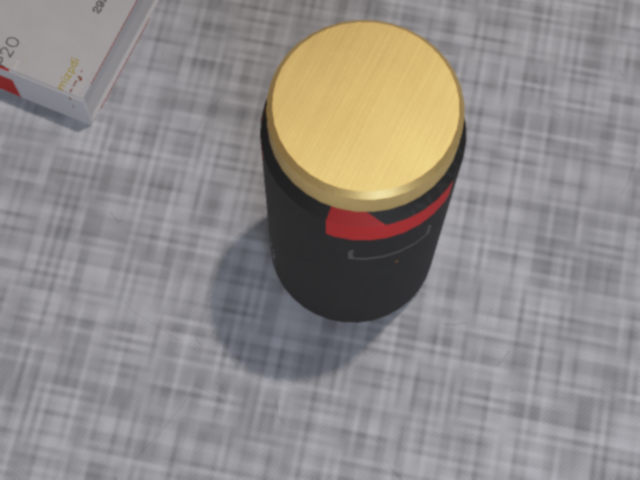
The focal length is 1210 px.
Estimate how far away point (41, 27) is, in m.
0.541
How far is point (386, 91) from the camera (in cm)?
40.1
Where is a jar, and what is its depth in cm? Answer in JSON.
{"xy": [359, 166], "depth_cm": 39.2}
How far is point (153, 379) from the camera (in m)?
0.515
